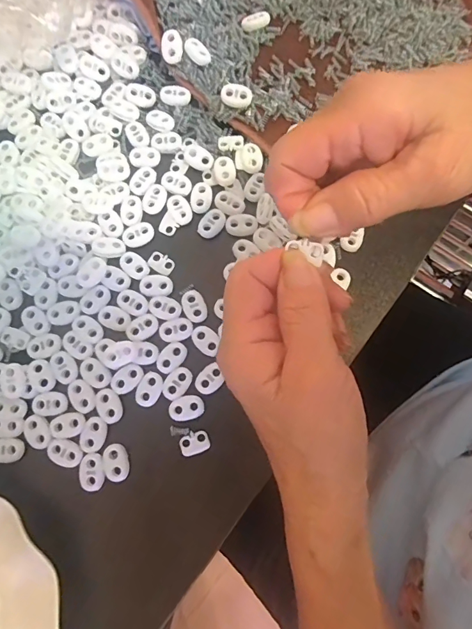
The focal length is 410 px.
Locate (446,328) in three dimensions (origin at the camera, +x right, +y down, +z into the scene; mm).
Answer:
(260, 17, 503)

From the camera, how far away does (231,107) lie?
299 millimetres

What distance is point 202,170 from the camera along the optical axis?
30.2 cm

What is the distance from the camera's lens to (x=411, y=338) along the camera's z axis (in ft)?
1.689

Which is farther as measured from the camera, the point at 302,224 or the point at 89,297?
the point at 89,297

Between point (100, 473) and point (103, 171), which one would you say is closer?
point (100, 473)

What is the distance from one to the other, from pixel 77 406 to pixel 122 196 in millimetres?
150

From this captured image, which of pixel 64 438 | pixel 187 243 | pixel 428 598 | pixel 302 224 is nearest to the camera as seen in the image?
pixel 302 224

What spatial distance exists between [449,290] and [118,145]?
63.6 centimetres

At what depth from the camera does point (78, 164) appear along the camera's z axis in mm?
304

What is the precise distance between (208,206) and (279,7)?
0.177 meters

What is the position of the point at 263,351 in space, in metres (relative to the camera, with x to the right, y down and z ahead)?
(0.012, 0.016, 0.180)

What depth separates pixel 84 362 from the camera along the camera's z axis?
272mm

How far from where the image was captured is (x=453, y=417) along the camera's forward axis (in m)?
0.328

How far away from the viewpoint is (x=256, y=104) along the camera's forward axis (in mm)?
305

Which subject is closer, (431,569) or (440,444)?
(431,569)

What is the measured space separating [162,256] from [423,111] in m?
0.184

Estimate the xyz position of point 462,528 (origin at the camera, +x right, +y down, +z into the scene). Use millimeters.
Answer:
(131, 124, 237)

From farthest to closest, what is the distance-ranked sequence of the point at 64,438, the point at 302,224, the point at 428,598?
the point at 64,438
the point at 428,598
the point at 302,224

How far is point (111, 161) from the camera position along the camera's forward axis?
0.296 metres

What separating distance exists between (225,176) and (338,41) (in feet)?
0.476

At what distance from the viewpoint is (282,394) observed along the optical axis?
172mm

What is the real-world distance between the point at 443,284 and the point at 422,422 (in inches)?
18.28
